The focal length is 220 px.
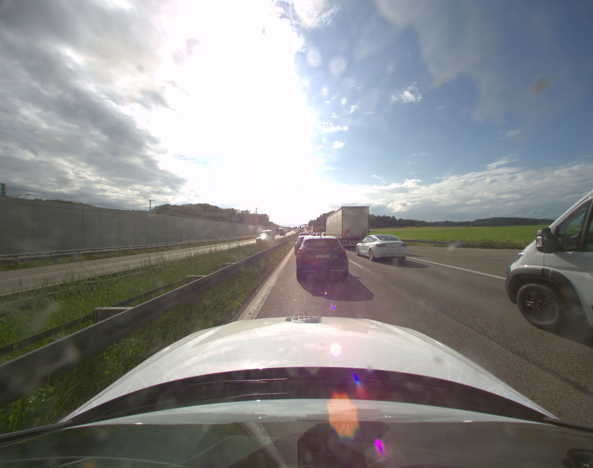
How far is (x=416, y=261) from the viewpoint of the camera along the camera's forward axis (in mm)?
11879

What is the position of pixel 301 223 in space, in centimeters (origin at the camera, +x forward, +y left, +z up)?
(741, -2, 31)

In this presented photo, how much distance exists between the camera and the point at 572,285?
3035mm

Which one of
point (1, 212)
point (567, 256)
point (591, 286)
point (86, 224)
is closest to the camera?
point (591, 286)

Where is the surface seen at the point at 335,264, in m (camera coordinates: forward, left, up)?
(7.09, -1.10, -0.99)

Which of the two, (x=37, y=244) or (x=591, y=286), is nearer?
(x=591, y=286)

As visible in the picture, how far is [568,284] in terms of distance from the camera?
3.09 m

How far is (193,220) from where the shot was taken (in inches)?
1983

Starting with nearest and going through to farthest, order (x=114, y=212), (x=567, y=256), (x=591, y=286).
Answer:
(x=591, y=286), (x=567, y=256), (x=114, y=212)

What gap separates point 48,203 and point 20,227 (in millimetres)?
3190

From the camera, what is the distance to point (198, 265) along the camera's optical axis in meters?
5.32

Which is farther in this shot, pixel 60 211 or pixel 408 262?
pixel 60 211

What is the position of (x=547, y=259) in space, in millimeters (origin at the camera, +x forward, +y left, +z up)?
(3334, -3709, -395)

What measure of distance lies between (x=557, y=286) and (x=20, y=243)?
32.6 metres

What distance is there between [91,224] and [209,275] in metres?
31.2

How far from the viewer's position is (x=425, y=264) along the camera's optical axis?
10.3 metres

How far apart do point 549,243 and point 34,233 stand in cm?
3318

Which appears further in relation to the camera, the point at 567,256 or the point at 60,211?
the point at 60,211

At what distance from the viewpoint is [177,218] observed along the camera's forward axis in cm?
4389

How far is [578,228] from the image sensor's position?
297cm

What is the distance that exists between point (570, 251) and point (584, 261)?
0.20 metres

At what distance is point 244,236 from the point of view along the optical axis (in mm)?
78361

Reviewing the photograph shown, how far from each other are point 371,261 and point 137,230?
116ft
